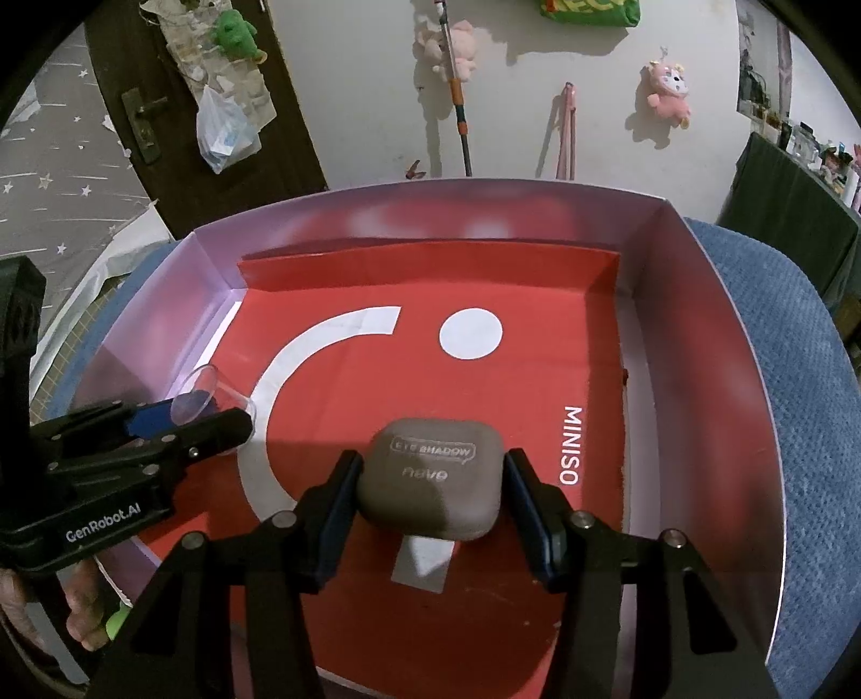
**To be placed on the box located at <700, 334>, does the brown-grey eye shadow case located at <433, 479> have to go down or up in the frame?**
Up.

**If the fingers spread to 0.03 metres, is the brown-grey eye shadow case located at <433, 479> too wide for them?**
Yes.

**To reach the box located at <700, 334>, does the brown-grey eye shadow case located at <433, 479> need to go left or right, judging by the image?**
Right.

